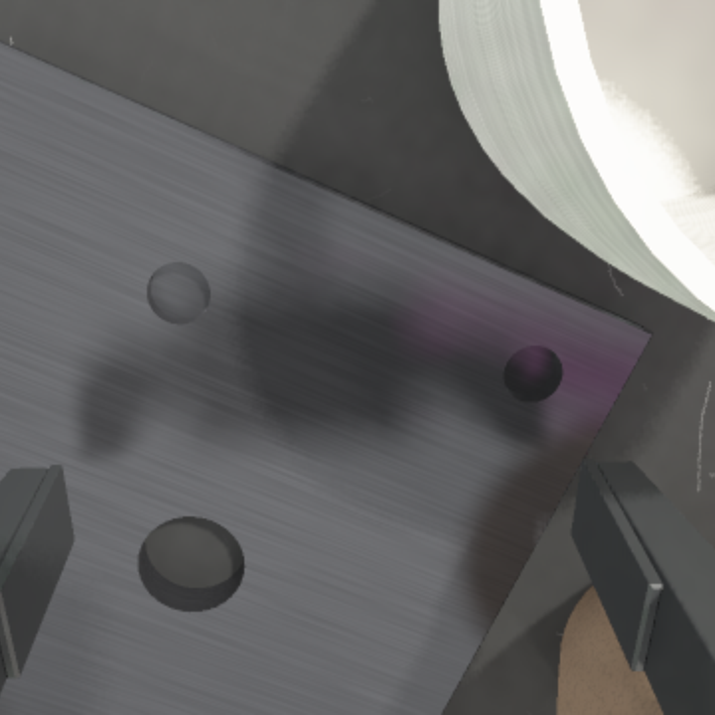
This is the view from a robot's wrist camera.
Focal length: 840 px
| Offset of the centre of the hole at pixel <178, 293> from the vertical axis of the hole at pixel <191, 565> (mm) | 54 |
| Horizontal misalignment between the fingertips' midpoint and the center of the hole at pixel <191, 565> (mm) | 34 |
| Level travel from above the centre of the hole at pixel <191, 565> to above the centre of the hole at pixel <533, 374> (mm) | 75 |
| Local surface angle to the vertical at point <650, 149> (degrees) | 90 |
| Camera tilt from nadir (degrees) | 16 |
